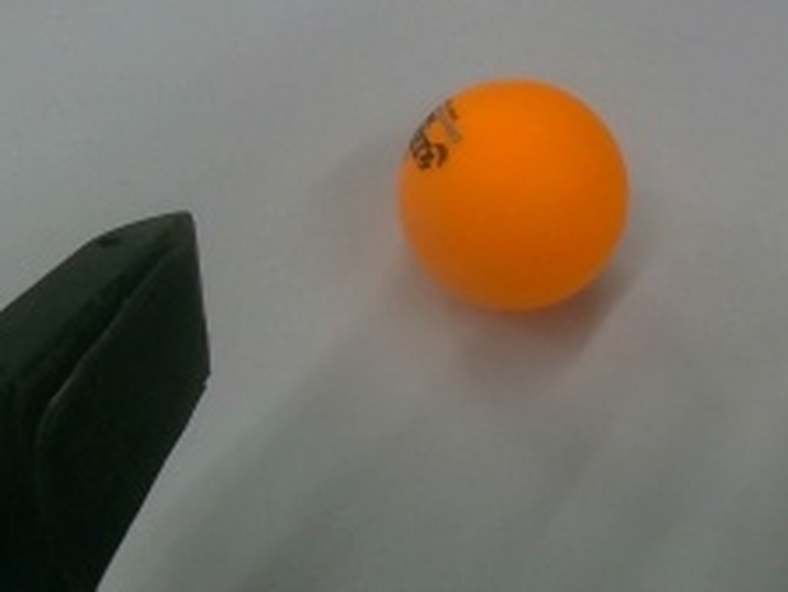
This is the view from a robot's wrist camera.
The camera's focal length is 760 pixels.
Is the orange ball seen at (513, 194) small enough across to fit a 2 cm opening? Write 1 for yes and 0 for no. 0
